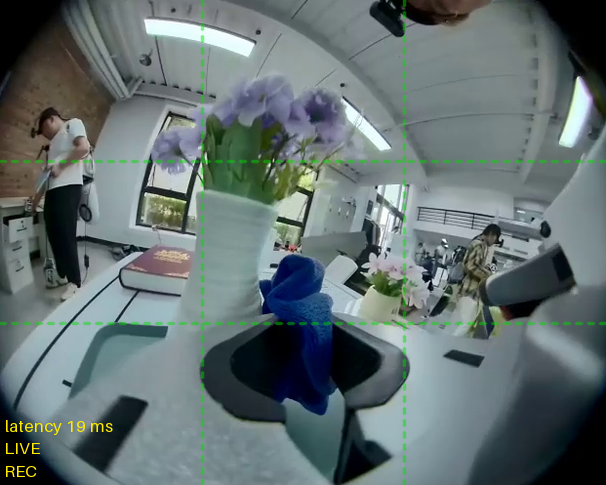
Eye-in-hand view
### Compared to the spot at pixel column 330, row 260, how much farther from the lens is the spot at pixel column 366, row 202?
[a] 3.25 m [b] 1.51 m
[b]

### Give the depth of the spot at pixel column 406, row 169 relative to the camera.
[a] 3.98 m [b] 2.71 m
[b]

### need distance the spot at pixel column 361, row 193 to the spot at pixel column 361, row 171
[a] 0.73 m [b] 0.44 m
[a]

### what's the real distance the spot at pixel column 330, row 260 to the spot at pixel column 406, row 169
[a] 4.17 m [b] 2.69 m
[b]

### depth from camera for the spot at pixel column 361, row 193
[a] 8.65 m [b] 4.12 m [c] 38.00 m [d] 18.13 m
[b]

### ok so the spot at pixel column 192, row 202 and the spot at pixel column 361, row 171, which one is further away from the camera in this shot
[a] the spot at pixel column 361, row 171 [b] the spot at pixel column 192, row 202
[a]

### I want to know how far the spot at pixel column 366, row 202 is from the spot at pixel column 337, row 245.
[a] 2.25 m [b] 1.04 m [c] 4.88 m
[a]

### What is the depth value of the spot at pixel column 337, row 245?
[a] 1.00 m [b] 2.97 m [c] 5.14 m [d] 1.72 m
[b]

